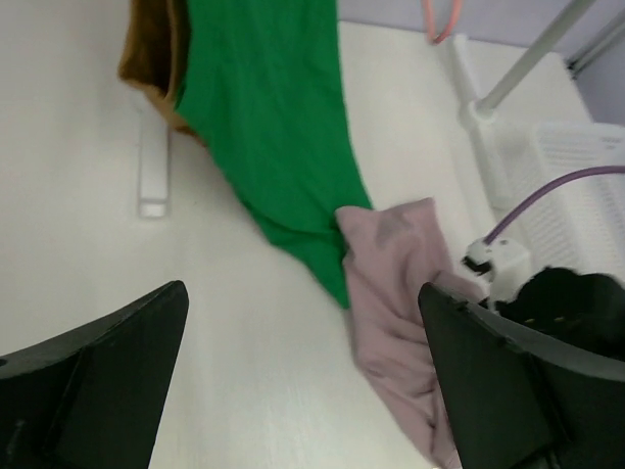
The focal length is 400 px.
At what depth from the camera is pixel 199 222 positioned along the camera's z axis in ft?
1.58

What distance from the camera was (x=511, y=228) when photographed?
615mm

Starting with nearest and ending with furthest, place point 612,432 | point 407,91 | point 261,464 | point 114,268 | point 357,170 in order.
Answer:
point 612,432 → point 261,464 → point 114,268 → point 357,170 → point 407,91

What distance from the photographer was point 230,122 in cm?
36.0

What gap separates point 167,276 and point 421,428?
0.33 metres

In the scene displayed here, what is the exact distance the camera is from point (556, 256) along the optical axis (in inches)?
21.25

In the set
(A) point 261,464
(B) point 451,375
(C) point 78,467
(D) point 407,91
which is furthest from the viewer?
(D) point 407,91

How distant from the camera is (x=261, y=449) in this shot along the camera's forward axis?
1.314ft

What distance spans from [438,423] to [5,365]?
0.46 metres

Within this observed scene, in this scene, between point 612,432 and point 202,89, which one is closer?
point 612,432

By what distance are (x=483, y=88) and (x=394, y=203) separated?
34.8 cm

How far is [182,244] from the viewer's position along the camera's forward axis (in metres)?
0.46

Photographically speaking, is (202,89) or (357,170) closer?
(202,89)

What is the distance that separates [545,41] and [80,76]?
625 millimetres

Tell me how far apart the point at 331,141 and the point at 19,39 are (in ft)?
1.39

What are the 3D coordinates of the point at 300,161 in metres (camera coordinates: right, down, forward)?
(-0.015, -0.090, 0.497)

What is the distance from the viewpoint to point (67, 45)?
20.81 inches

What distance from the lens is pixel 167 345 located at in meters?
0.13

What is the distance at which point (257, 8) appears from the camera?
346 millimetres

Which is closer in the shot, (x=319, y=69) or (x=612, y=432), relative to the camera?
(x=612, y=432)

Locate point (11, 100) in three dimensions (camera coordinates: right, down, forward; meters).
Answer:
(-0.362, -0.161, 0.476)

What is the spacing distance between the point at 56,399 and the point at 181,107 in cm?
30.1

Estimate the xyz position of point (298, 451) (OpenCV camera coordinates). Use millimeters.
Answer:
(-14, 226, 409)
